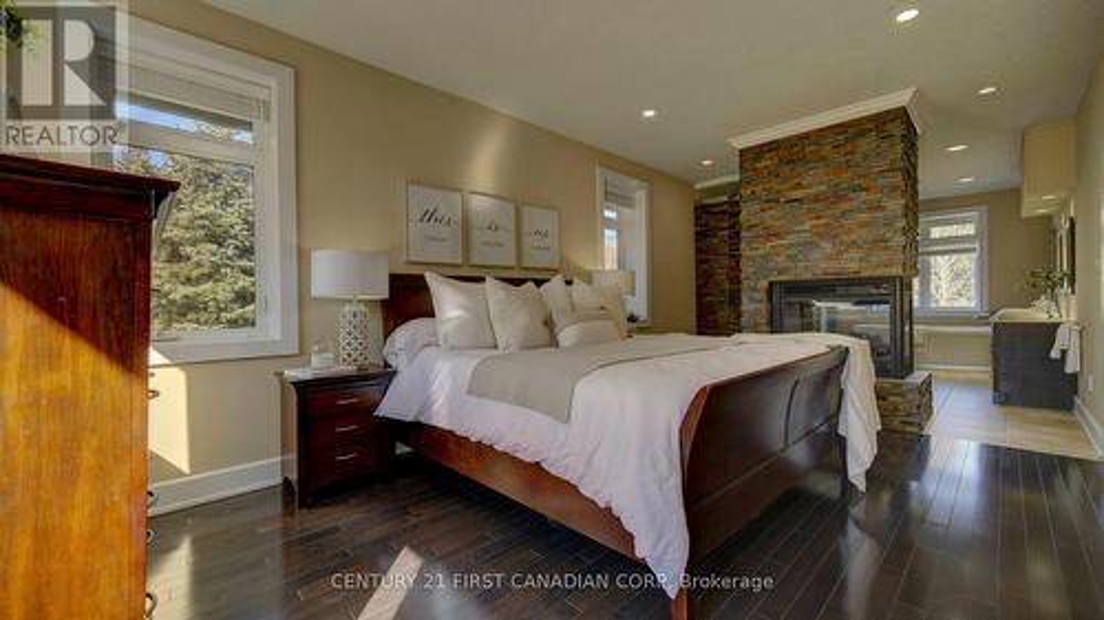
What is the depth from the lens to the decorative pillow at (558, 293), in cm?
347.1
